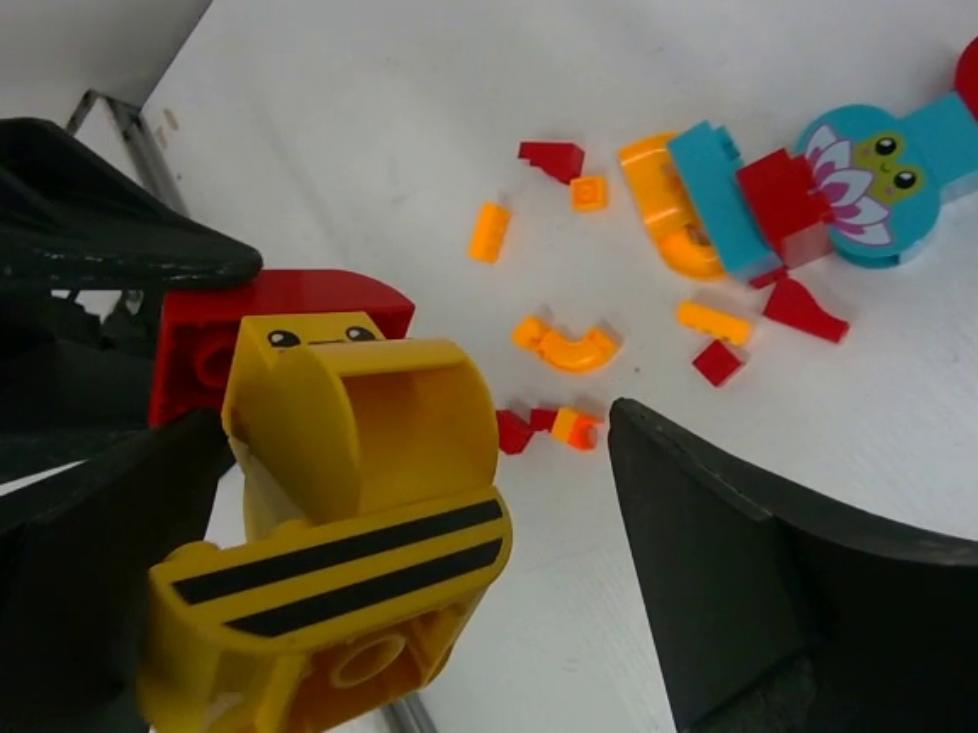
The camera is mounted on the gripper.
Hey, can you tell whether the small red plastic brick at (792,304) is left or right of the gripper in this picture?
right
Straight-line check: does the small red block at (719,360) lie within 9 centimetres of the fingertips? Reply YES or NO.
NO
moving the gripper 6 centimetres forward: do the fingertips end up past the small red plastic brick at (792,304)? Reply YES or NO.
NO
